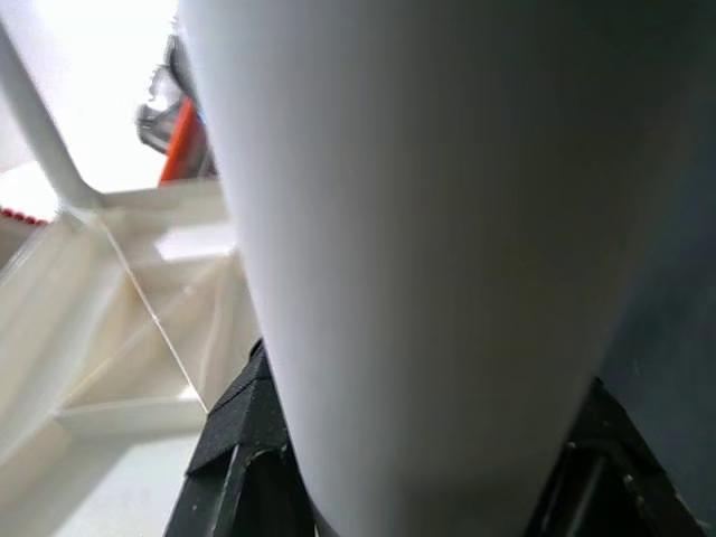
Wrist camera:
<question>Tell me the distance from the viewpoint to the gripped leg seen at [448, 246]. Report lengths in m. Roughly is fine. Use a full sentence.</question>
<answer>Seen from the camera, the gripped leg seen at [448, 246] lies at a depth of 0.05 meters.</answer>
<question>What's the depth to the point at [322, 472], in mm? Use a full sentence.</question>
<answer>Seen from the camera, the point at [322, 472] lies at a depth of 59 millimeters.</answer>
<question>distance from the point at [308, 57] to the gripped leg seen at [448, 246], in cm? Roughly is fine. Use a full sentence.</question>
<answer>The distance from the point at [308, 57] to the gripped leg seen at [448, 246] is 2 centimeters.</answer>
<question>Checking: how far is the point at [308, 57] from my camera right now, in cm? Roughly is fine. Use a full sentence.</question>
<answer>Seen from the camera, the point at [308, 57] lies at a depth of 4 centimeters.</answer>
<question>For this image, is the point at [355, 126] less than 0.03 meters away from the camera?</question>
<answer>nope</answer>
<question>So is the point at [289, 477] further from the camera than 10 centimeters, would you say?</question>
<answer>nope</answer>
